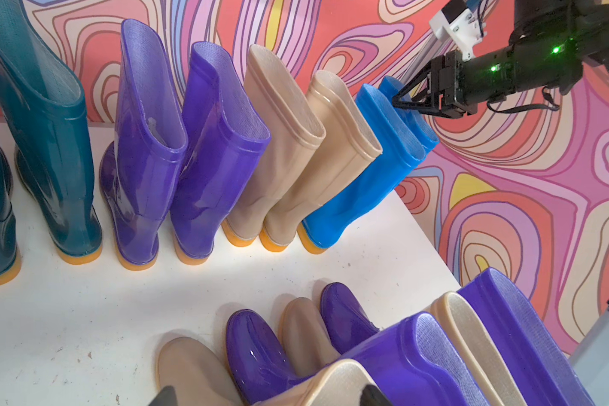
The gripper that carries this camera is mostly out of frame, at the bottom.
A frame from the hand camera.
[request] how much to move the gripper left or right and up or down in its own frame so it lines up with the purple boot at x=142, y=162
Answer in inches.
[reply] Move 4.5 in to the left and 1.1 in up.
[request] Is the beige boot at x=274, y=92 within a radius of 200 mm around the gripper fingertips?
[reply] no
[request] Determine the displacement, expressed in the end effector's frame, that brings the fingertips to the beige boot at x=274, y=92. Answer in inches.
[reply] The fingertips will meet the beige boot at x=274, y=92 after a gripper-frame move of 0.3 in to the right, 3.1 in up and 12.7 in forward.
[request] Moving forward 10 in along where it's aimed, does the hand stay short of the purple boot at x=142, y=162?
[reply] no
